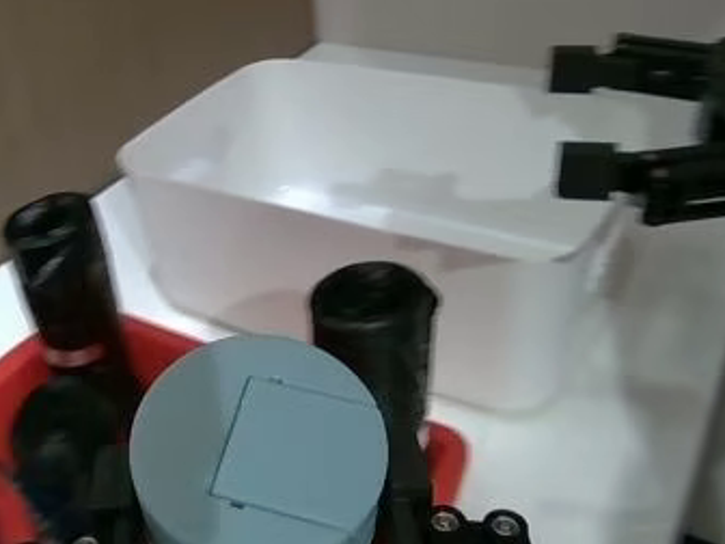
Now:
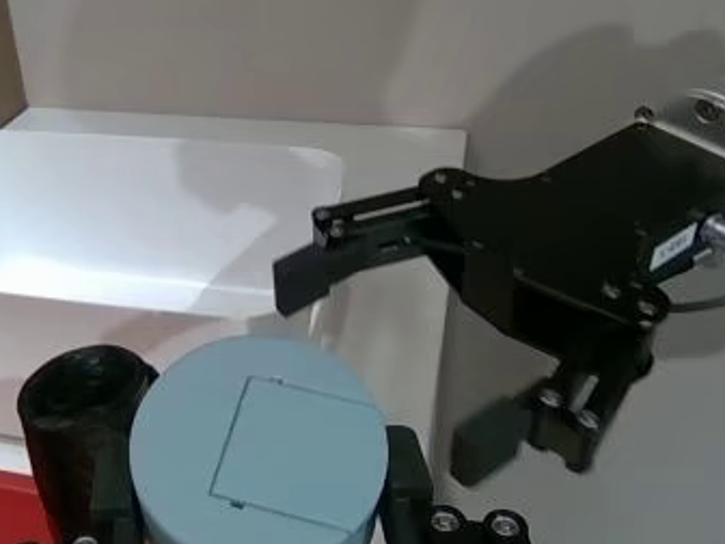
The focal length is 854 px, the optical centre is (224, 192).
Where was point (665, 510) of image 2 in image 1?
out of view
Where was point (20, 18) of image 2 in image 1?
out of view
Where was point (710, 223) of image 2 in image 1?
out of view
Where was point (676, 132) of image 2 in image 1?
out of view
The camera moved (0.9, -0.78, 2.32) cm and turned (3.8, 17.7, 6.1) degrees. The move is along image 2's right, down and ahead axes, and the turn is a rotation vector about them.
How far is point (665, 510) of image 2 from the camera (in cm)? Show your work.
Match in image 1: out of view, so can't triangulate
Depth by eye ~ 98.1 cm
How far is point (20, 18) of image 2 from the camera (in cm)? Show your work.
Match in image 1: out of view, so can't triangulate
Depth by eye ~ 91.4 cm
